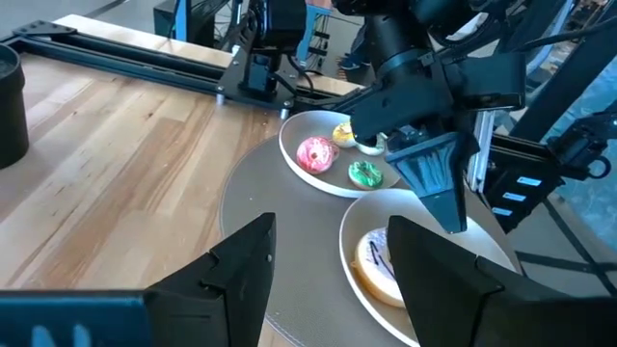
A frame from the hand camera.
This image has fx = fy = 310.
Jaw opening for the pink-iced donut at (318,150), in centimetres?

5.3 centimetres.

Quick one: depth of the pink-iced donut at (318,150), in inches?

17.5 inches.

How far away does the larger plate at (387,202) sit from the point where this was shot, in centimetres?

40.1 centimetres.

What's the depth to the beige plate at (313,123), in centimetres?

52.8 centimetres.

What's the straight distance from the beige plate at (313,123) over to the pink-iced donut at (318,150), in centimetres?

9.9 centimetres.

